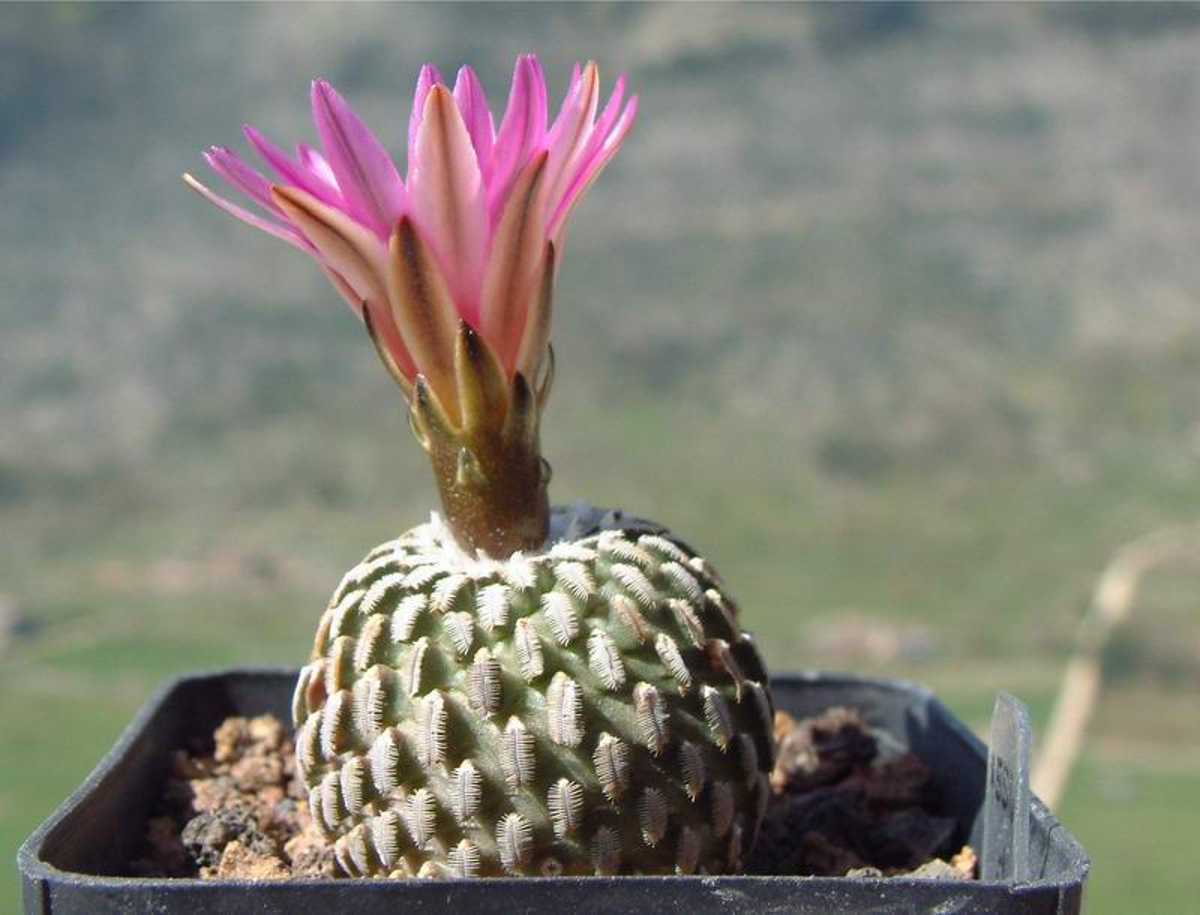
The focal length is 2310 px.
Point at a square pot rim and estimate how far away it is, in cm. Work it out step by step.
Location: (392, 884)
Opposite edges: (39, 824), (1082, 846)
Size in the image = sqrt((1082 - 39)^2 + (846 - 824)^2) = 1043 px
Physical size: about 6.1 cm
Depth = focal length * physical size / size in the image = 2310 * 6.1 / 1043 = 13.5 cm
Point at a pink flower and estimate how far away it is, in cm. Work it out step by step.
Location: (437, 212)
Opposite edges: (221, 207), (617, 149)
Size in the image = sqrt((617 - 221)^2 + (207 - 149)^2) = 400 px
Physical size: about 2.4 cm
Depth = focal length * physical size / size in the image = 2310 * 2.4 / 400 = 13.9 cm
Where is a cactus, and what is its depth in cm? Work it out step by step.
Location: (500, 591)
Opposite edges: (422, 75), (572, 873)
Size in the image = sqrt((572 - 422)^2 + (873 - 75)^2) = 812 px
Physical size: about 4.8 cm
Depth = focal length * physical size / size in the image = 2310 * 4.8 / 812 = 13.7 cm
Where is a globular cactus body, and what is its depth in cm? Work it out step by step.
Location: (536, 713)
Opposite edges: (297, 708), (770, 713)
Size in the image = sqrt((770 - 297)^2 + (713 - 708)^2) = 473 px
Physical size: about 2.8 cm
Depth = focal length * physical size / size in the image = 2310 * 2.8 / 473 = 13.7 cm
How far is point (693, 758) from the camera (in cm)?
13.6
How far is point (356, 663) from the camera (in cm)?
13.7
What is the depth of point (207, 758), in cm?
17.0
